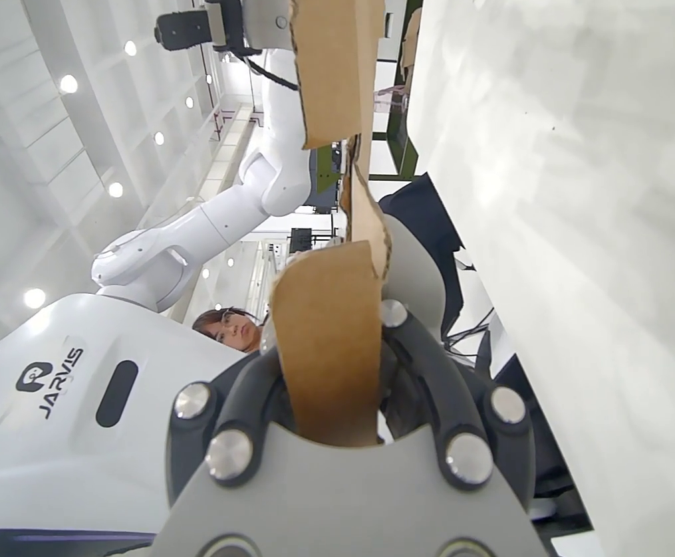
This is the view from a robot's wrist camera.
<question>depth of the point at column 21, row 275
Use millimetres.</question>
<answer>The point at column 21, row 275 sits about 3630 millimetres away.</answer>
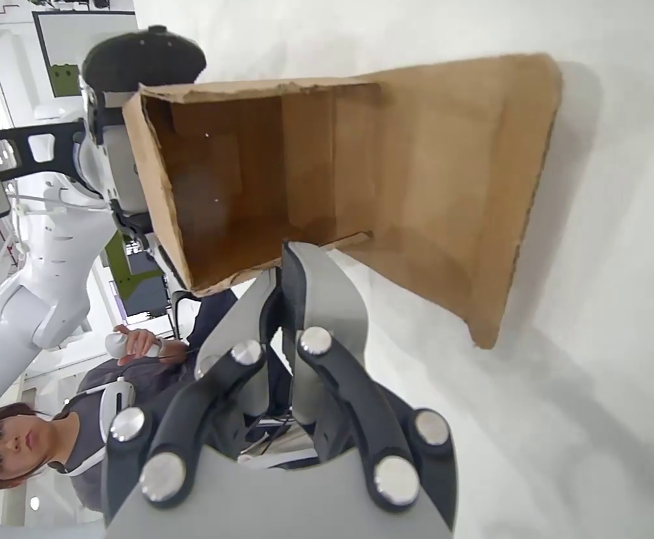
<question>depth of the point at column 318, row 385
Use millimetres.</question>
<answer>The point at column 318, row 385 sits about 84 millimetres away.</answer>
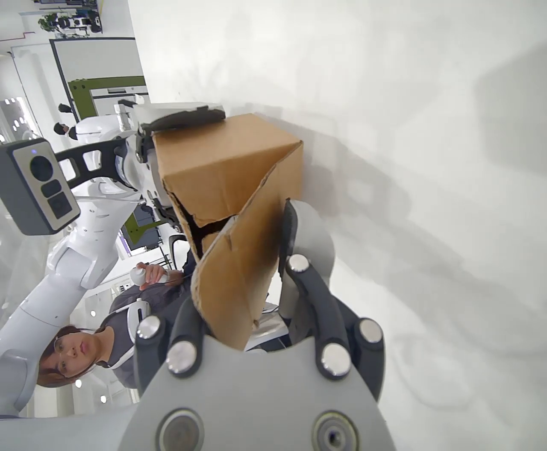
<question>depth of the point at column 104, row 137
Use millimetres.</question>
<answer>The point at column 104, row 137 sits about 229 millimetres away.</answer>
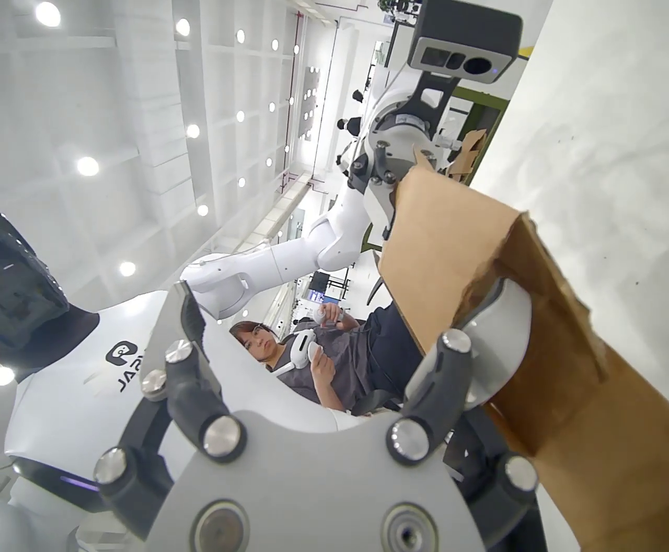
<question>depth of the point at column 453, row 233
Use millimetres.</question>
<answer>The point at column 453, row 233 sits about 109 millimetres away.</answer>
